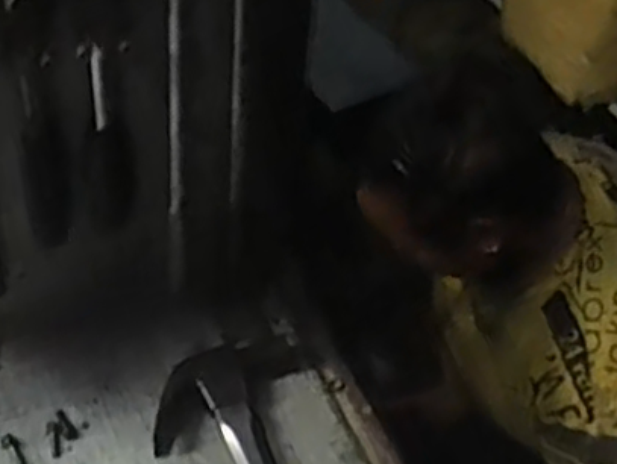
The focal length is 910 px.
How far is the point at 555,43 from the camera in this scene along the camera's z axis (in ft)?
4.175

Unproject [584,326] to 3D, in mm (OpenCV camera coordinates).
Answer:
(289, 100, 1000)

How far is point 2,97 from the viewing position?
1.803 ft

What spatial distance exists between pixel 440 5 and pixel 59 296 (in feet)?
3.762

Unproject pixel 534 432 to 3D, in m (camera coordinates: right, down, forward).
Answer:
(0.258, 0.232, 1.091)

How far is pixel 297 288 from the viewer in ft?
2.694

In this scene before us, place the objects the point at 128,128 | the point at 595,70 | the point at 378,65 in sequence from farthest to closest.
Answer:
the point at 378,65, the point at 595,70, the point at 128,128

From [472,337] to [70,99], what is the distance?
73.7 cm

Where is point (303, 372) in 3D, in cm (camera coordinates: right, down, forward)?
(-0.4, 11.5, 75.3)

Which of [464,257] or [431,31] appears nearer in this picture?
[464,257]

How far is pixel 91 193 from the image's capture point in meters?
0.648

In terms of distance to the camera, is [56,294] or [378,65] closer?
[56,294]

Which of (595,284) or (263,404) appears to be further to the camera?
(595,284)

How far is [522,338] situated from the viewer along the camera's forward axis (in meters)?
1.052

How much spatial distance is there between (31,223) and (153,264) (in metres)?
0.121

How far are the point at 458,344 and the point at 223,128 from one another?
0.646m

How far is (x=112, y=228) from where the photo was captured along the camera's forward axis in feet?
2.253

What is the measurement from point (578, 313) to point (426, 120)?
0.903 feet

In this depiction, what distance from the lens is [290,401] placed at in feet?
2.402

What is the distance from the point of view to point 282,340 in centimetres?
74.7

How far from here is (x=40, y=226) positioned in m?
0.647

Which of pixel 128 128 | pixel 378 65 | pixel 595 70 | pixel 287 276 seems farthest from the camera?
pixel 378 65
